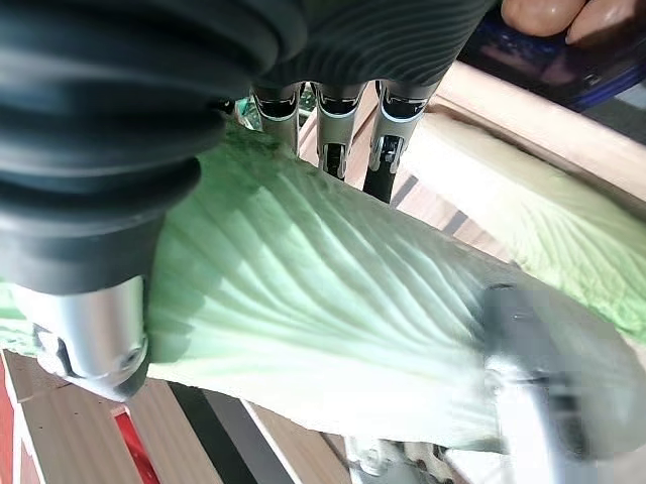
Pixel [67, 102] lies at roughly 0.044 m from the camera.
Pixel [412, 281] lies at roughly 0.103 m from the camera.
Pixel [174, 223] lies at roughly 0.087 m from the camera.
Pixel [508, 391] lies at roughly 0.094 m from the camera.
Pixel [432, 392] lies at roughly 0.105 m from the camera.
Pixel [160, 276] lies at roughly 0.087 m from the camera.
